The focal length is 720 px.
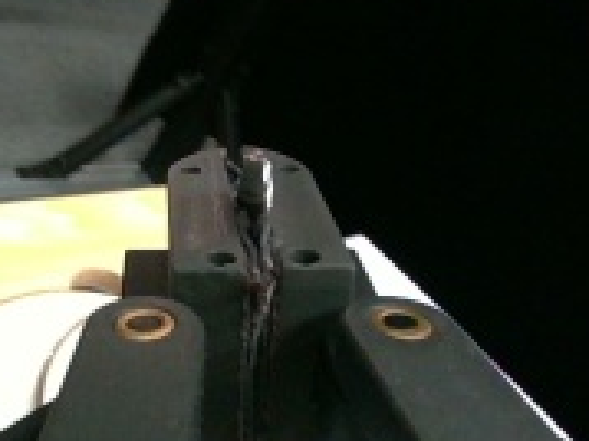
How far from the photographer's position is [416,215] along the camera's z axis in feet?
3.958

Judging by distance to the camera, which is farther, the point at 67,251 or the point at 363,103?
the point at 363,103

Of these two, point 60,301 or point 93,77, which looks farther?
point 93,77

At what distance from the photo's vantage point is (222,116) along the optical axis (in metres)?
1.528

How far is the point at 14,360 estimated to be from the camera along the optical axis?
0.283 meters

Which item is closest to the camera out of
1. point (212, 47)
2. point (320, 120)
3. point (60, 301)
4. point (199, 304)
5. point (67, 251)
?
point (199, 304)

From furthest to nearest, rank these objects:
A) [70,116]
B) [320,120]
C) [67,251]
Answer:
1. [70,116]
2. [320,120]
3. [67,251]

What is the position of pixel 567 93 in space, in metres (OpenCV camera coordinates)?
(0.372, -0.178, 1.066)

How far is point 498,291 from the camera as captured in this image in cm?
109.9

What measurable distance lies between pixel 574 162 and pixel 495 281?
19.7cm

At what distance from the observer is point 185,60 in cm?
150.9

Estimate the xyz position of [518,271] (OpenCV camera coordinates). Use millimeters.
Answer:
(307, 70, 1082)

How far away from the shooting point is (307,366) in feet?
0.282

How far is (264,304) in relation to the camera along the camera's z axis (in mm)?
83

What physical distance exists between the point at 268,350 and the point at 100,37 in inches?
87.64

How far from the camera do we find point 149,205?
0.499 meters

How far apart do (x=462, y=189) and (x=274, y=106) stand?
17.45 inches

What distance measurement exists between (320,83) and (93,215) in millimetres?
949

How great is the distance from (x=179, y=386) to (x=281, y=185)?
4.3 cm

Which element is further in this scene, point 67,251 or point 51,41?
point 51,41

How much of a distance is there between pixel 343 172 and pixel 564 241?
1.327 ft

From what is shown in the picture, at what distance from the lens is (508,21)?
1.131 m

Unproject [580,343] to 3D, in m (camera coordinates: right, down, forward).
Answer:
(0.366, 0.160, 1.021)
